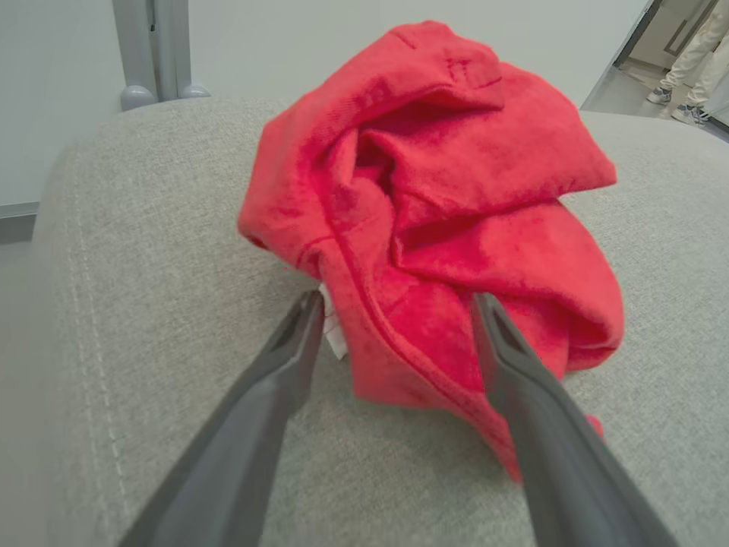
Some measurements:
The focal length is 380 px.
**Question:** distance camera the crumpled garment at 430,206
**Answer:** Roughly 120 mm

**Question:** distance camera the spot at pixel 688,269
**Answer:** Roughly 262 mm

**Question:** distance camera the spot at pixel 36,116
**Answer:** Roughly 447 mm

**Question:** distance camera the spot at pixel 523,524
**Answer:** Roughly 118 mm

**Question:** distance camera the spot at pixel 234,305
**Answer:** Roughly 163 mm

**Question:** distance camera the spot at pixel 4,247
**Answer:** Roughly 546 mm

